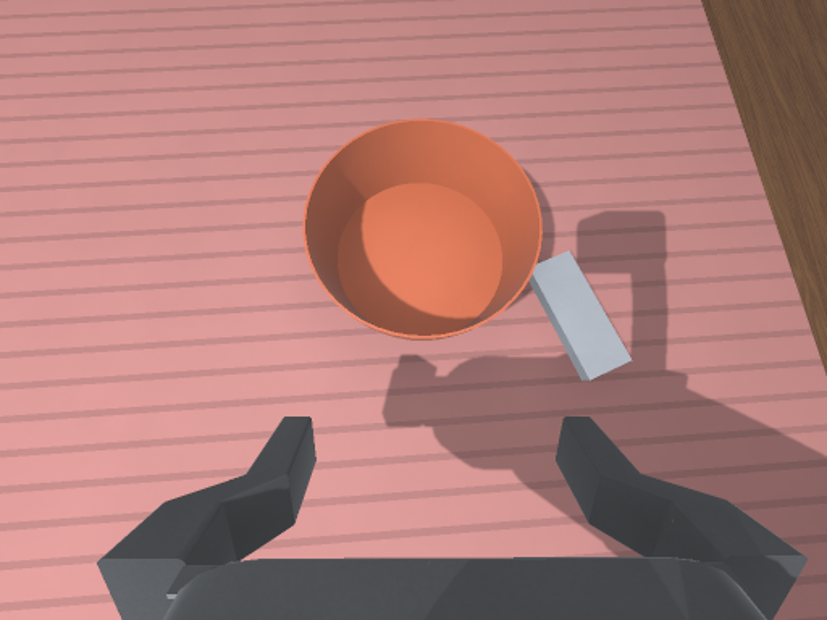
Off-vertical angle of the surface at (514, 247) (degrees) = 8
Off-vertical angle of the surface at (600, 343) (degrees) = 90
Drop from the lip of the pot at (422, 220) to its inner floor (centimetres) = 4.6
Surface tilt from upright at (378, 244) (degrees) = 90
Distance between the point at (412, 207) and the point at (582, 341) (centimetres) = 12.8
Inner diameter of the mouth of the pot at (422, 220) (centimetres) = 11.2
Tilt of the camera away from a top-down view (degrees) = 13
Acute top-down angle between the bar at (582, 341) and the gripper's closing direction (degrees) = 66
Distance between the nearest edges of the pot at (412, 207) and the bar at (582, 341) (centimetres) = 1.3
